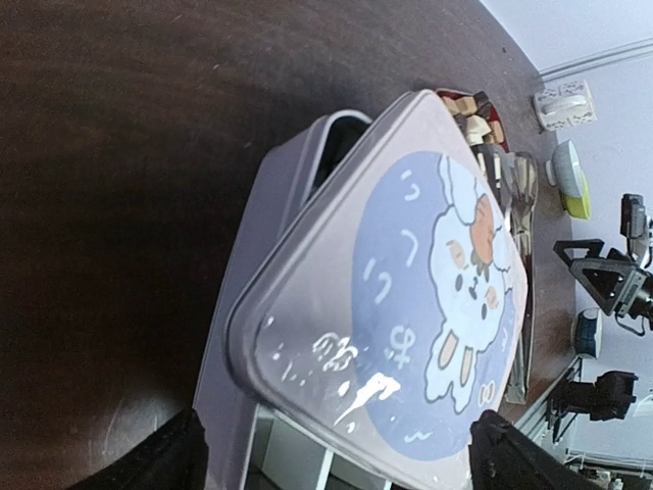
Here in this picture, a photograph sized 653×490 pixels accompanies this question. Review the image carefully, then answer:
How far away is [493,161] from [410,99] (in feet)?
0.444

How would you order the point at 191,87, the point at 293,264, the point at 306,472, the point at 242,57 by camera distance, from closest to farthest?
the point at 293,264, the point at 306,472, the point at 191,87, the point at 242,57

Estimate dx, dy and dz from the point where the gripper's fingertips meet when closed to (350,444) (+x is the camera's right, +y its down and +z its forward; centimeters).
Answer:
(0.4, 1.5, 1.8)

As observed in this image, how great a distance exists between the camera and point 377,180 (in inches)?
5.15

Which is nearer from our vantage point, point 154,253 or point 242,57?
point 154,253

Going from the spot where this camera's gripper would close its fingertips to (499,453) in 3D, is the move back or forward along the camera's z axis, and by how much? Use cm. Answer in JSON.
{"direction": "back", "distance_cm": 2.0}

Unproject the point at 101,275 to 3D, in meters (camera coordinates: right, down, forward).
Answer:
(-0.099, 0.008, 0.122)

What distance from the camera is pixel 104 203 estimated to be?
4.90 inches

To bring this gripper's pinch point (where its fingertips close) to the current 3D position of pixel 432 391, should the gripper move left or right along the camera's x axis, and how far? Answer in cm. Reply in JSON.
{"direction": "right", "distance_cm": 4.2}

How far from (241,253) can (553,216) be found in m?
0.607

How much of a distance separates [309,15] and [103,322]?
23.4 centimetres

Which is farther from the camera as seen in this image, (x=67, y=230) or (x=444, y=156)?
(x=444, y=156)

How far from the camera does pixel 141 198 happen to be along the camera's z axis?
0.136 metres

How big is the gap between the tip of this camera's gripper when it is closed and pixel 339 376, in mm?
21

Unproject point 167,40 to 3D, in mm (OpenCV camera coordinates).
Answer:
(-89, -114, 143)

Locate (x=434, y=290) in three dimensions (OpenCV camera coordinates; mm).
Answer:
(44, 15, 147)

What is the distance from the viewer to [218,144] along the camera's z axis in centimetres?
16.2

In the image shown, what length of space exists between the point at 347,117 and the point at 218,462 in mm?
147

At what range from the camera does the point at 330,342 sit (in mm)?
109

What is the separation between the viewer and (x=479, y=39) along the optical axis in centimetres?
42.2

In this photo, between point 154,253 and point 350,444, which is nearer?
point 350,444

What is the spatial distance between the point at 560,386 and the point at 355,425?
606 mm

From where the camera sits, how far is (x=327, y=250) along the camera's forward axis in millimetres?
112

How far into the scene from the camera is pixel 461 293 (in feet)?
0.536

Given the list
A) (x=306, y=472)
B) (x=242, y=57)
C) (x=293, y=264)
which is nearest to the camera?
(x=293, y=264)

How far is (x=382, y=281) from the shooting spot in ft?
0.415
